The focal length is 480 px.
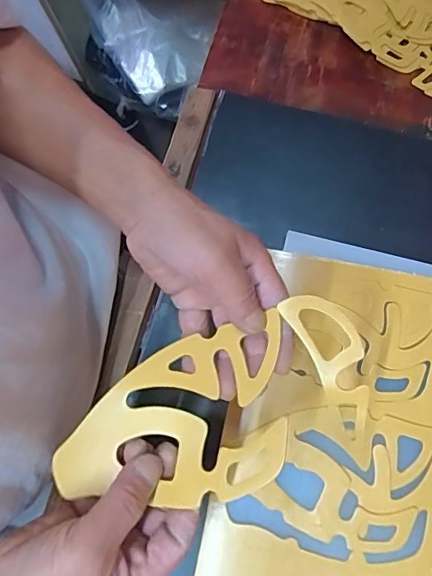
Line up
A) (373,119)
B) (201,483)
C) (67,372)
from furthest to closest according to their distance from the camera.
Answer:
(373,119)
(67,372)
(201,483)

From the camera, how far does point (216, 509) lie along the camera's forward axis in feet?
1.527

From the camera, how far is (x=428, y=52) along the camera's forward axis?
0.523 metres

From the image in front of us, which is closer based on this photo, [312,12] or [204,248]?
[204,248]

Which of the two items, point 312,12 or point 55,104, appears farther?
point 312,12

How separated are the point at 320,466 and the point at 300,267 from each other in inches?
6.89

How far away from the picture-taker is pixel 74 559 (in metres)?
0.334

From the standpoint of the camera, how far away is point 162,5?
3.578 ft

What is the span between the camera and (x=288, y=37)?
55.2 cm

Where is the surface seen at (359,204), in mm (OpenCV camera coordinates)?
(163, -96, 513)

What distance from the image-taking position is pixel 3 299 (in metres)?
0.316

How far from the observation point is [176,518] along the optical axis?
1.219ft

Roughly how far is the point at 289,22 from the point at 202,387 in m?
0.470

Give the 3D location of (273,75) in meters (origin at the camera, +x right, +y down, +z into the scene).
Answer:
(0.070, -0.264, 0.544)

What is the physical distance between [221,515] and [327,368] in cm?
19.0

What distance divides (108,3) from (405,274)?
101.0cm

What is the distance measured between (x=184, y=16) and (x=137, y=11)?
113mm

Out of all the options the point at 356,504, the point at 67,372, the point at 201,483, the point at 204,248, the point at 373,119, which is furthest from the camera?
the point at 373,119

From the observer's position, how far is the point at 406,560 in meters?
0.439

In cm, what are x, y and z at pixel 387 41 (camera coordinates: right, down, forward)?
(21.2, -30.6, 51.9)

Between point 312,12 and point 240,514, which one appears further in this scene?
point 312,12

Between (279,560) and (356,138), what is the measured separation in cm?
41.0

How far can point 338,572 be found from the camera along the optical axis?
44.5cm
